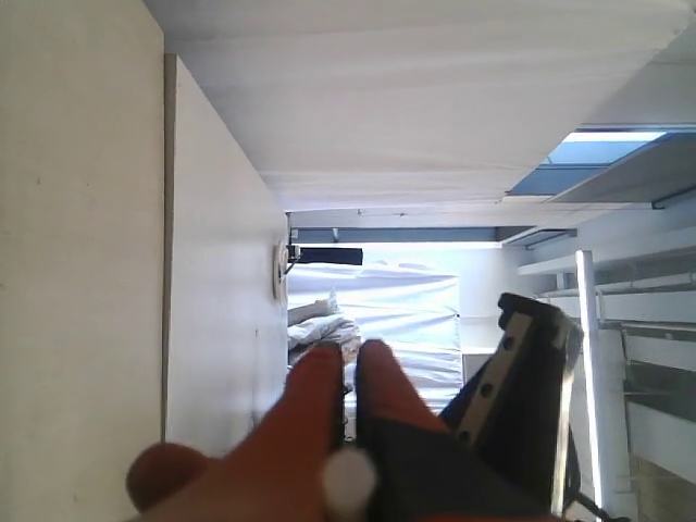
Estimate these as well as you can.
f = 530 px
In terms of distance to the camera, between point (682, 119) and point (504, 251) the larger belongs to point (504, 251).
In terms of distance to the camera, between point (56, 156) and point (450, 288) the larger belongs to point (450, 288).
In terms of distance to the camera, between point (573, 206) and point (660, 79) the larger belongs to point (573, 206).
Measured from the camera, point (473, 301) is 438 centimetres away.
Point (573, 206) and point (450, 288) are 90 centimetres apart.
